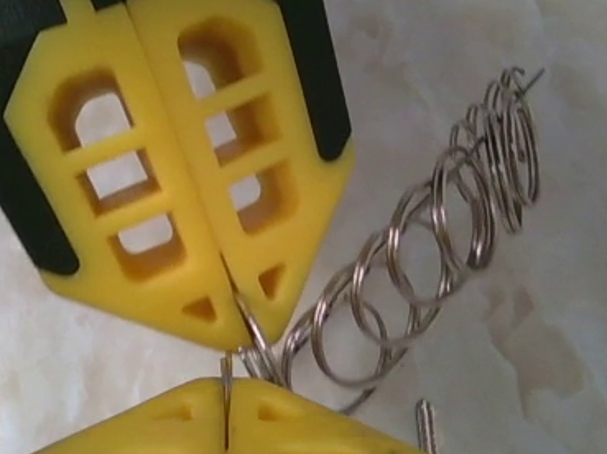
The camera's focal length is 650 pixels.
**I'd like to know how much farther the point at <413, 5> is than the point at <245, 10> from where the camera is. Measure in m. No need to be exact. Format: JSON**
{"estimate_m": 0.21}

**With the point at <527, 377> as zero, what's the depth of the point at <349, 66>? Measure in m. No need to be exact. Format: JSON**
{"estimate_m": 0.04}

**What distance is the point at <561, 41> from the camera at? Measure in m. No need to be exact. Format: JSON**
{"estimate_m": 0.29}

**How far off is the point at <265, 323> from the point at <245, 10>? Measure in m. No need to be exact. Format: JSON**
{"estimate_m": 0.05}

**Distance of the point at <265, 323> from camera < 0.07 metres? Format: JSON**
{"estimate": false}

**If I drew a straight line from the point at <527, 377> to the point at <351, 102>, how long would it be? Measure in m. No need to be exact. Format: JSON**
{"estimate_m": 0.13}

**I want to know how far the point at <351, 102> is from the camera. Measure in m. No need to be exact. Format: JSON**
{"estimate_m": 0.28}

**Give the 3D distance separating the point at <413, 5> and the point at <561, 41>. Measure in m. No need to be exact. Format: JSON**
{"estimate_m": 0.07}

